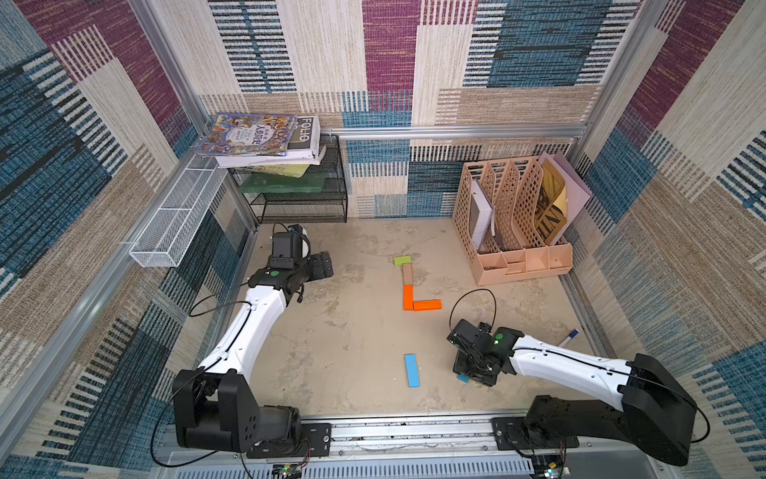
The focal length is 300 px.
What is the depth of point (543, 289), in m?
1.03
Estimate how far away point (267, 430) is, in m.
0.56
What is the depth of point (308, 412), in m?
0.80
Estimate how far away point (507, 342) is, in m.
0.60
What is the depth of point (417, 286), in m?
1.03
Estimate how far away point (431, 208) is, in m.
1.24
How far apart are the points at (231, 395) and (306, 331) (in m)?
0.54
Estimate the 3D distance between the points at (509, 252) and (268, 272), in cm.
75.6
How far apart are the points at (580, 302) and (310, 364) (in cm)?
91.5
